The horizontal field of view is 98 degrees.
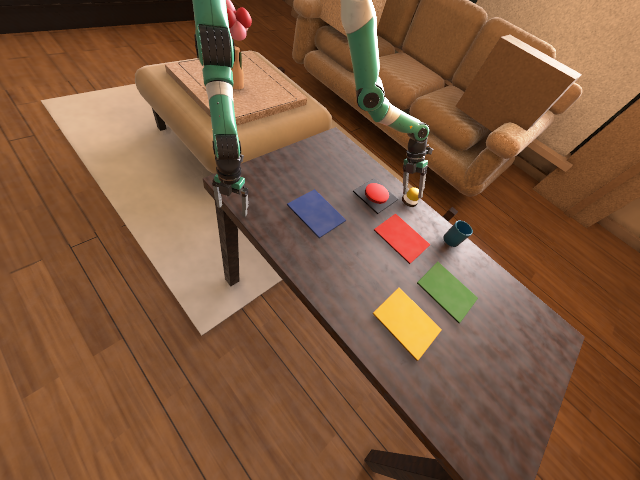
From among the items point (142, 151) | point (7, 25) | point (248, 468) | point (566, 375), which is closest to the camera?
point (566, 375)

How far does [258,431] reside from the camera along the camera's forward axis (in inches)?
49.92

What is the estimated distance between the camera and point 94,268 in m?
1.503

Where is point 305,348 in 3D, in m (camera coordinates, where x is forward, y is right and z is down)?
(1.513, -0.079, 0.588)

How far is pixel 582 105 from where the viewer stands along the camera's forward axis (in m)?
2.352

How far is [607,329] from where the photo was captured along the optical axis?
2058mm

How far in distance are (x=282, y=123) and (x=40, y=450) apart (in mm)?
1922

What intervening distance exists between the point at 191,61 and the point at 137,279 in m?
1.460

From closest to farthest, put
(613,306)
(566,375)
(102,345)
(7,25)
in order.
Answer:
(566,375) → (102,345) → (613,306) → (7,25)

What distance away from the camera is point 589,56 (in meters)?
2.195

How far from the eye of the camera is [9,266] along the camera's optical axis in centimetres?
141.7

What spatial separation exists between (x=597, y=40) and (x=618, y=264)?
6.137ft

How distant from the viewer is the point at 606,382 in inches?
71.18

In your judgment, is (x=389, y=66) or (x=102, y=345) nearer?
(x=102, y=345)

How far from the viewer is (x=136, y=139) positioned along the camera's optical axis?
2.053 m

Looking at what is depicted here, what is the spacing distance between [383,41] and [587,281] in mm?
2773

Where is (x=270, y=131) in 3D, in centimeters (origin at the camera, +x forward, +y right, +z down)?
(174.2, -30.9, -67.7)

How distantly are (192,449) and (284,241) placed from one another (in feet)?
3.319

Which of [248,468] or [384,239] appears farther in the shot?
[248,468]

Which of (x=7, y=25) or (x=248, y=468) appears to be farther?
(x=7, y=25)

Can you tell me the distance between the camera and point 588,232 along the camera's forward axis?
2.678m

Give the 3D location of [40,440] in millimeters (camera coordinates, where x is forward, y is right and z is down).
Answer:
(1100, -1102, 790)

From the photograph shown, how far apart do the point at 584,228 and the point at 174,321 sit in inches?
141.02
